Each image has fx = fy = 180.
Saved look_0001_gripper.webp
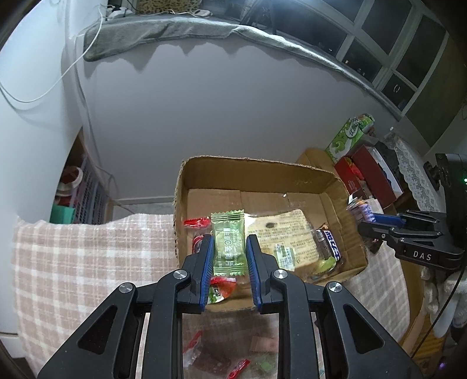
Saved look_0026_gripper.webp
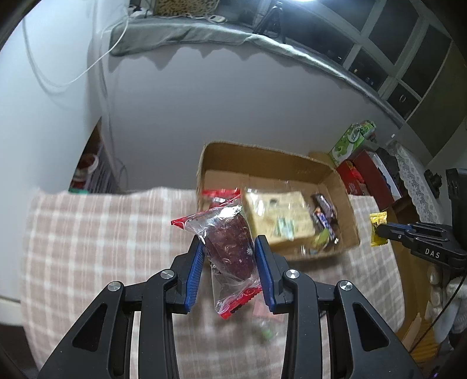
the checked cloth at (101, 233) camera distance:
200 mm.
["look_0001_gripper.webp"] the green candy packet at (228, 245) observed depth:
116 mm.
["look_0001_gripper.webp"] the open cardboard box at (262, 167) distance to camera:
248 mm.
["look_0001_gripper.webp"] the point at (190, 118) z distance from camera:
569 mm.
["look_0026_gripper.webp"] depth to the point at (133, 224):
223 mm.
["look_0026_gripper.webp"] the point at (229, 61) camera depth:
457 mm.
